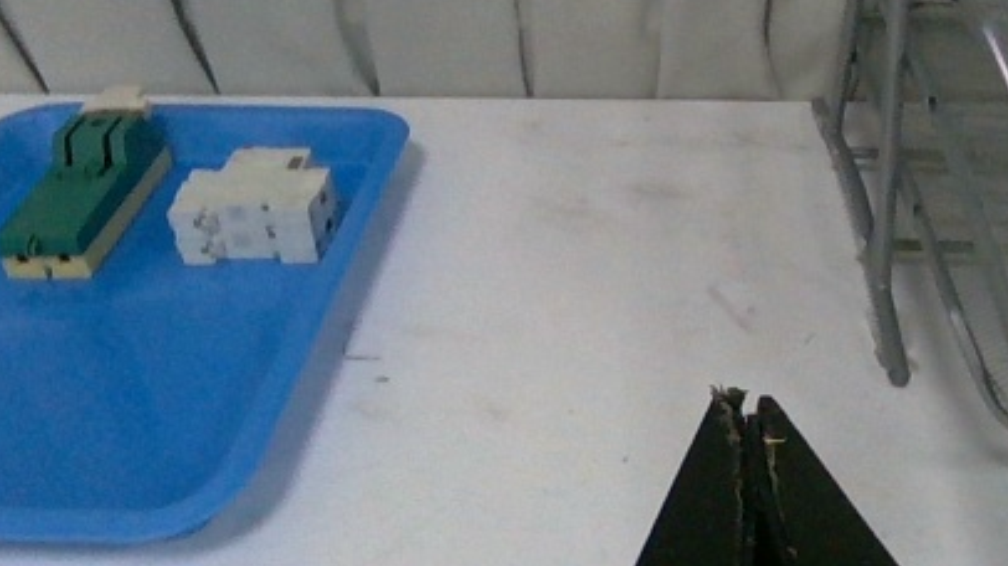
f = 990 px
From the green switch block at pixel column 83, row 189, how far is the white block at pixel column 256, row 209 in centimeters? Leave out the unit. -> 11.0
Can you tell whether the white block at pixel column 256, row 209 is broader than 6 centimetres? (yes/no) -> yes
